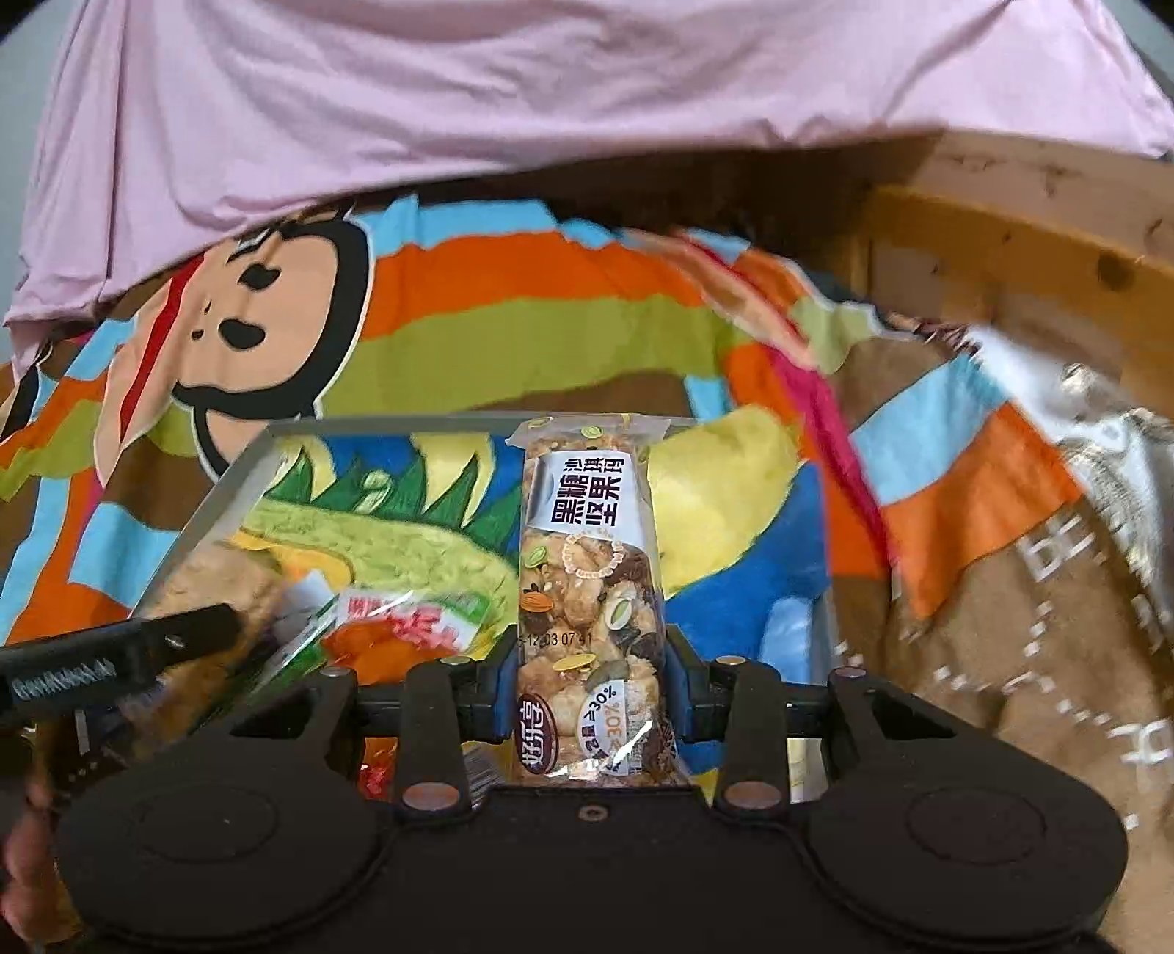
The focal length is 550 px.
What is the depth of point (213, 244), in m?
0.434
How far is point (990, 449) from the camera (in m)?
0.215
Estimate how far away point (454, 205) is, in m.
0.448
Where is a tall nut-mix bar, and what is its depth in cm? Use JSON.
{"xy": [593, 723], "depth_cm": 10.6}
